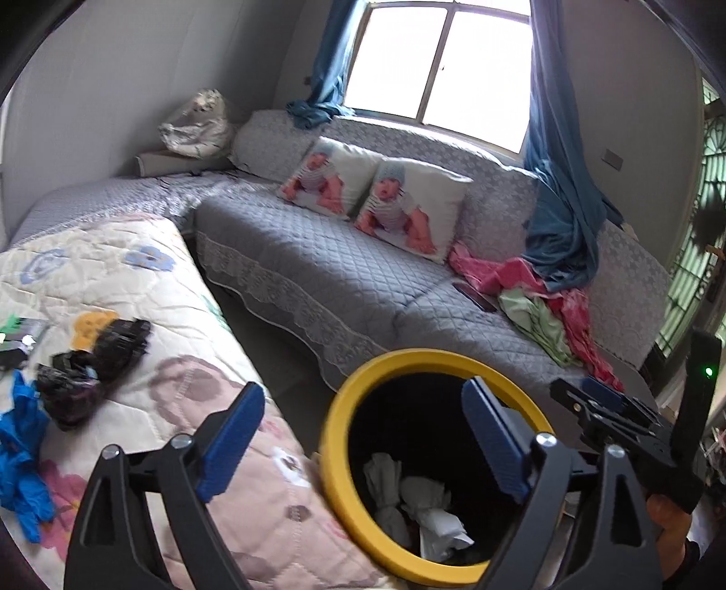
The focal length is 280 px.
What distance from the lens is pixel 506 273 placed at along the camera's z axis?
78.7cm

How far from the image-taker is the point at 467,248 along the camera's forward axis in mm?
1039

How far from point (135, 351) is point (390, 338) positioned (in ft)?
1.761

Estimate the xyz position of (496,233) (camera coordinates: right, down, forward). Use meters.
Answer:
(0.524, -0.300, 0.985)

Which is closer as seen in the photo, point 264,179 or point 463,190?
point 463,190

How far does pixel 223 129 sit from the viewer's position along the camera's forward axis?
147.0 cm

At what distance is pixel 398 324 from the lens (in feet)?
2.069

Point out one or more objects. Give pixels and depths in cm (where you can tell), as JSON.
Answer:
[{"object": "grey quilted sofa", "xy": [327, 263], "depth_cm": 70.5}, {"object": "black trash bin", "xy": [345, 459], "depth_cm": 19.9}, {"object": "blue glove", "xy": [23, 459]}, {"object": "floral quilted bed", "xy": [150, 272], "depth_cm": 27.2}]

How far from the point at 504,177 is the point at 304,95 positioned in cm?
168.7

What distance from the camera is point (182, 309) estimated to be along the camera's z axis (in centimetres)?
25.3

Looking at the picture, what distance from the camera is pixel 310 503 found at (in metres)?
0.153

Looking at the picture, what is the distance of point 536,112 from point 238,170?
1837 millimetres

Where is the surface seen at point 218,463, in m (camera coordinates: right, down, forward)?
(-0.046, 0.048, 0.069)

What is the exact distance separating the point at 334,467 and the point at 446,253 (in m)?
0.931

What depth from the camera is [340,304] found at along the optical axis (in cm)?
66.6

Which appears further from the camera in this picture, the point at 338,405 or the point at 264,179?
the point at 264,179

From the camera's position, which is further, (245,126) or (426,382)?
(245,126)

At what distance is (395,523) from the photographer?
0.933 ft
